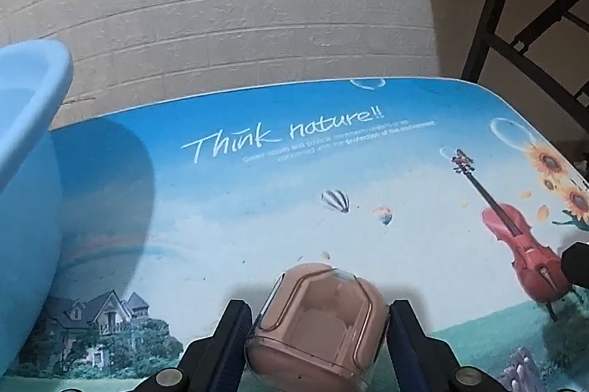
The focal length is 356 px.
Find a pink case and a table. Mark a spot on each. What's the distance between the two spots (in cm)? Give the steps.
Pink case: pixel (316, 336), depth ≈ 9.9 cm
Table: pixel (233, 194), depth ≈ 20.2 cm
Gap in the image plane ≈ 6.8 cm
Depth gap = 20.2 - 9.9 = 10.3 cm
Straight-line distance = √(gap in the image plane² + depth gap²) = √(6.8² + 10.3²) = 12.3 cm
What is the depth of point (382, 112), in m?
0.278
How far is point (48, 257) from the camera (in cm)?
13.2
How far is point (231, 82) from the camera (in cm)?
69.9
